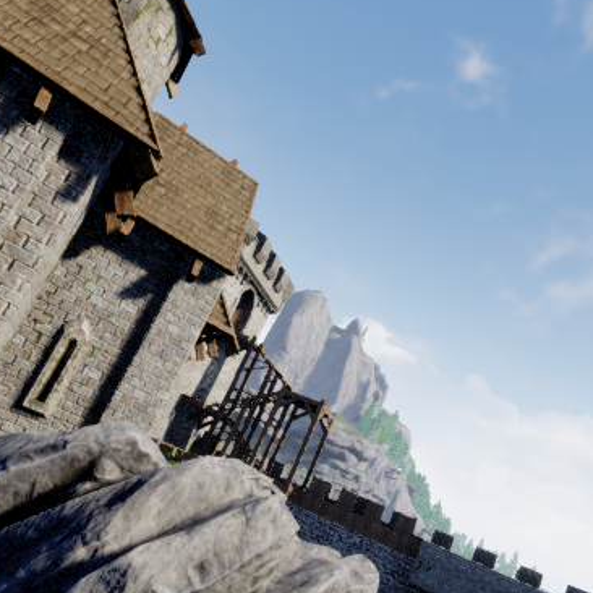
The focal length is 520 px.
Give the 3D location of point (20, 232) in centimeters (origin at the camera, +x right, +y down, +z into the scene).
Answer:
(-378, -84, 740)

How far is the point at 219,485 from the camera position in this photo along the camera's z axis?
6577mm

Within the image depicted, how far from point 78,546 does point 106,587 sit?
2.60ft

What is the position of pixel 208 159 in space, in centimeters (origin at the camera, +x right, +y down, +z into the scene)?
(-217, -335, 1340)

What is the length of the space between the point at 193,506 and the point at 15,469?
2.20m

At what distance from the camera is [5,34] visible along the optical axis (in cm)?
736

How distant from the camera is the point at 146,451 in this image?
6.87 meters

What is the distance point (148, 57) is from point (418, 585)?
29335mm

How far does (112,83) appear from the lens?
27.2 feet

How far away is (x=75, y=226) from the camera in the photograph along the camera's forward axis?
934 cm

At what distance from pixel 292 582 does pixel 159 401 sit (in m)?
5.54

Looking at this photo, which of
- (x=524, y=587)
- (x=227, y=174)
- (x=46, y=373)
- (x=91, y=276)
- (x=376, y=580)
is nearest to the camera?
(x=376, y=580)

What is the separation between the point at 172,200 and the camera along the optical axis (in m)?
11.6

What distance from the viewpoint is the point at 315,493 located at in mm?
32928

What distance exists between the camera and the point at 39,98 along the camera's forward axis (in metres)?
7.19

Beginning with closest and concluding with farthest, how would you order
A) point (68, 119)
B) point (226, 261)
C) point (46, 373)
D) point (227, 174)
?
1. point (68, 119)
2. point (46, 373)
3. point (226, 261)
4. point (227, 174)

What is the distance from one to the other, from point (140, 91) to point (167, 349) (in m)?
4.87

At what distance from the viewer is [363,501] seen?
35.5 meters

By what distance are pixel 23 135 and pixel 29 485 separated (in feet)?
15.2

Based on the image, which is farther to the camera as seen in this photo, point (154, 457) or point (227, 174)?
point (227, 174)

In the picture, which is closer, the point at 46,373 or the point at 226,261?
the point at 46,373

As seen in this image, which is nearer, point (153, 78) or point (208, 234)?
point (208, 234)

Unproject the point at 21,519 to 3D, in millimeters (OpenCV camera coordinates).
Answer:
(-3446, 2829, 6462)
